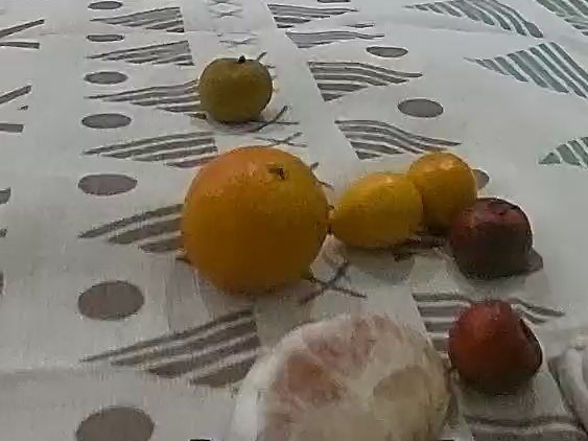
How wide does the hand have to open to take the small orange fruit near (256, 211) (cm)?

3.9 cm

